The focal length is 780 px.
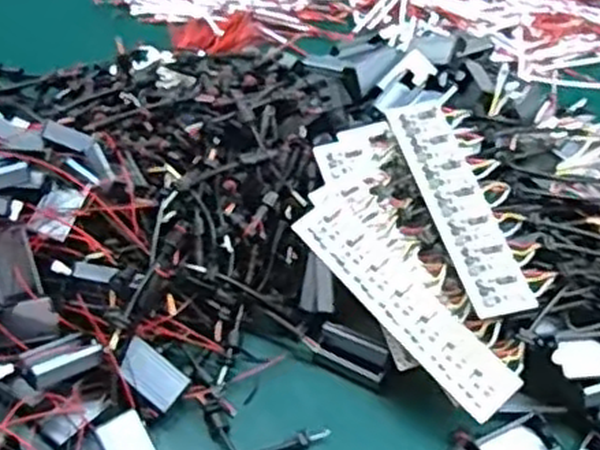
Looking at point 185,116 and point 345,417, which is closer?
point 345,417

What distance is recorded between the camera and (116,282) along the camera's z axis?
50.3 cm

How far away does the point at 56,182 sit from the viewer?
1.775 ft

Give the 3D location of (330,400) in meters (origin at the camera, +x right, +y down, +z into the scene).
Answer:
(0.020, 0.122, 0.549)

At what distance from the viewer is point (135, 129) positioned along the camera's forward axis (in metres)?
0.642

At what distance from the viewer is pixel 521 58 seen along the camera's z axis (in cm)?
82.5

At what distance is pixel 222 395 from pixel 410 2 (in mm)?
521

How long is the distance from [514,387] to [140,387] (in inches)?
9.49

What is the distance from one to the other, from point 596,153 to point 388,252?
18.8 cm

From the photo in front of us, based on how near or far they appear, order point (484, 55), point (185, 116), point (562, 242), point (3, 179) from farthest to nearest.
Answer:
point (484, 55) > point (185, 116) > point (562, 242) > point (3, 179)

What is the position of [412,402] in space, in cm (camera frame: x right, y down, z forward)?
(7.6, 12.2, 55.0)

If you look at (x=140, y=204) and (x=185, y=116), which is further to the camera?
(x=185, y=116)

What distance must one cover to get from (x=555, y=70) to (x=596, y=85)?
4.1cm

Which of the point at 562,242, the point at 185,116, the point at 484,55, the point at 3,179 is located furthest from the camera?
the point at 484,55

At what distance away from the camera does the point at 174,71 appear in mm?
694

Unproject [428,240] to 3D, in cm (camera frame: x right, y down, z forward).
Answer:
(8.8, 1.1, 55.9)

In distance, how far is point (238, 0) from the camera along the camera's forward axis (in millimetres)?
847

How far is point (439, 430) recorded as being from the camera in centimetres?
54.1

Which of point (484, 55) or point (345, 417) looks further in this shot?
point (484, 55)

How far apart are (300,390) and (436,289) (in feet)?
0.384

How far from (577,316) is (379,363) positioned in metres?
0.141

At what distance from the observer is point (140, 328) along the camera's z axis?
0.532 meters

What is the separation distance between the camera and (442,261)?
55.2 cm
